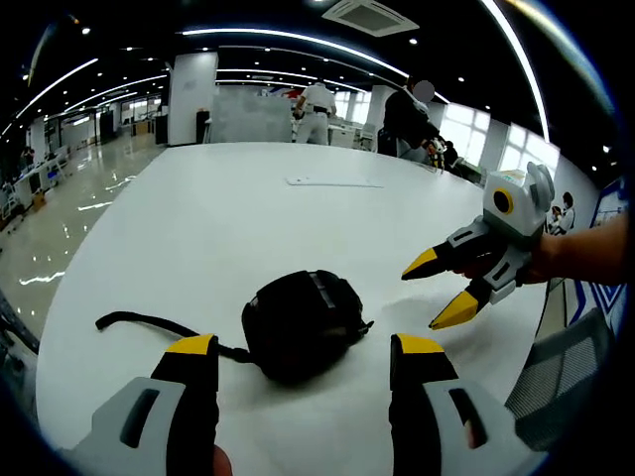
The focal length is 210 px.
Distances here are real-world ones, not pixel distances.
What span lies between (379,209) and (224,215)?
1.079ft

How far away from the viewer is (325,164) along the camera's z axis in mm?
727

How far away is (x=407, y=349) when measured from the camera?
86mm

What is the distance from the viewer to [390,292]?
250mm

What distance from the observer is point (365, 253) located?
31.2 cm

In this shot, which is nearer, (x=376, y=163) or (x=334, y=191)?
(x=334, y=191)

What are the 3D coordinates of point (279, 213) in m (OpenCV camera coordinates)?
(-0.061, -0.051, 0.370)

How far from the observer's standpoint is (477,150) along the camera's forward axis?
12.420 ft

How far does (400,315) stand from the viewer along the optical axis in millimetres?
219

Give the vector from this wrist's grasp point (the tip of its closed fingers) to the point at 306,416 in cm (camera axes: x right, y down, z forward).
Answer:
(-0.9, 7.7, 0.5)

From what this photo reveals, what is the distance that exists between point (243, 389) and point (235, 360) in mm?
28

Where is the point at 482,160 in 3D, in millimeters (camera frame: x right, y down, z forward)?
(4288, -2075, 3703)

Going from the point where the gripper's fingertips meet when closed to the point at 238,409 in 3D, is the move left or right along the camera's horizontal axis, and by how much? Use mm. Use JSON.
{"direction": "left", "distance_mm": 61}

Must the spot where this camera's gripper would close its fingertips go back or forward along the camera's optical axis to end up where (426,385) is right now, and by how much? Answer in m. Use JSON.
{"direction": "back", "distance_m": 0.057}

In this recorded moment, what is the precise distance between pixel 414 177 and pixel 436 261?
2.810 feet

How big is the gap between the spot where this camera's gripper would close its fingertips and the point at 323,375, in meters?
0.068

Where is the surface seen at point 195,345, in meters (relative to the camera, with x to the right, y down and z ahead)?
(-0.058, 0.051, 0.083)

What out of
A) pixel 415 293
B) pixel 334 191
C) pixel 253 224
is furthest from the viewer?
pixel 334 191

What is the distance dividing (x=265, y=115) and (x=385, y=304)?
43.38 inches

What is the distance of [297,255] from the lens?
283mm

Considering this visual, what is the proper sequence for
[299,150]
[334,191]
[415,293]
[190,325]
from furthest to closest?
[299,150], [334,191], [415,293], [190,325]

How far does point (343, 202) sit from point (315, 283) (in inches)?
13.75

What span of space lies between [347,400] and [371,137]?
5.307 m

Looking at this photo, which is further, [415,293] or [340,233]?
[340,233]

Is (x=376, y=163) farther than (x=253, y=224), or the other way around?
(x=376, y=163)

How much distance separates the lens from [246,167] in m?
0.579

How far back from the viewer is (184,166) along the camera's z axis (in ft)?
1.789
